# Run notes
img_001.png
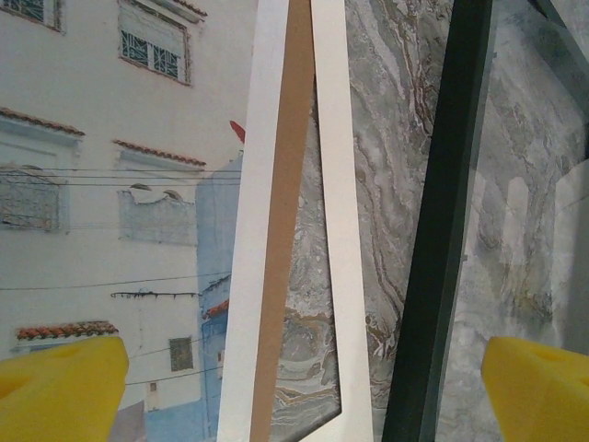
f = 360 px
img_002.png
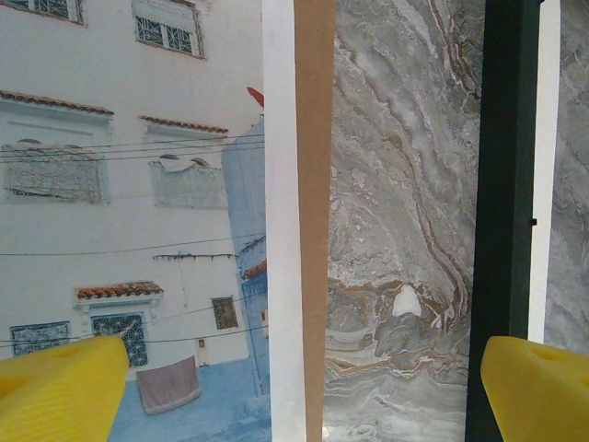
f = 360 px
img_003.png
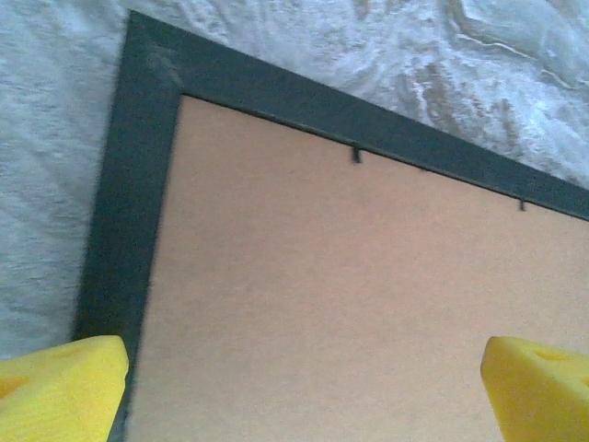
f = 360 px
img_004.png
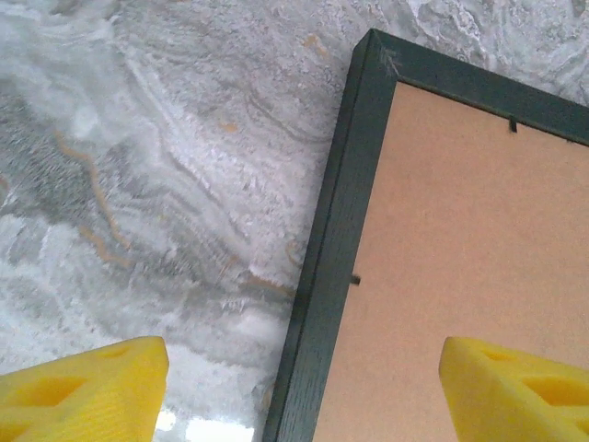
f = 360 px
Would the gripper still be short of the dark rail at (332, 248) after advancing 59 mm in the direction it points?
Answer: yes
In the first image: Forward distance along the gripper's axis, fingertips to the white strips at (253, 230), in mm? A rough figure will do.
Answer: 78
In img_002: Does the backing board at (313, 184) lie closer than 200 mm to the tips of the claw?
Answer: yes
